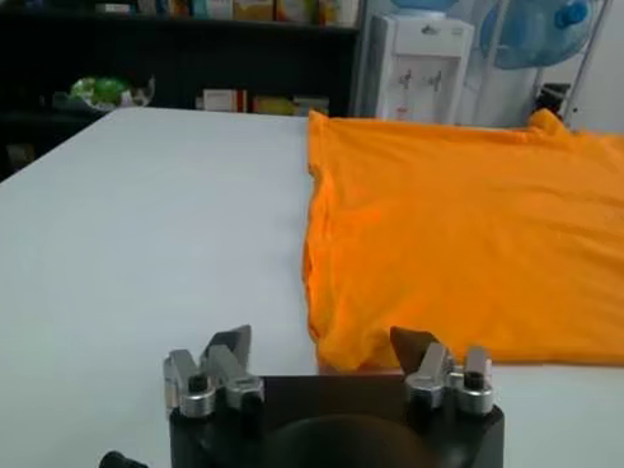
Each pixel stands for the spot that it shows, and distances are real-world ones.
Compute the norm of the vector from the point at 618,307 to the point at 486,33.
157.1 centimeters
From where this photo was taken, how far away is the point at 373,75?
152.5 centimeters
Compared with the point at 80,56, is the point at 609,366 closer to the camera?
yep
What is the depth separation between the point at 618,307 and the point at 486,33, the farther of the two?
129.0 centimeters
